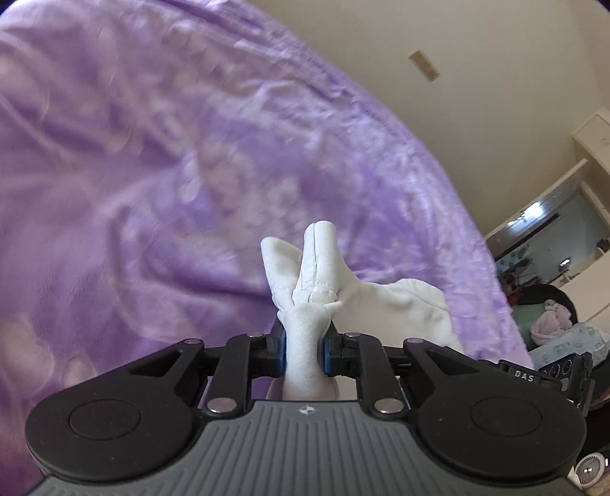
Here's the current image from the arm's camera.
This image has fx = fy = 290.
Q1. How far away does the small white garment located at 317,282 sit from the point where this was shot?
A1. 6.1 inches

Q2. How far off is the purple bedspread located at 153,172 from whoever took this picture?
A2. 6.8 inches

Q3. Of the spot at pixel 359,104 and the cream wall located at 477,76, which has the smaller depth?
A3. the spot at pixel 359,104

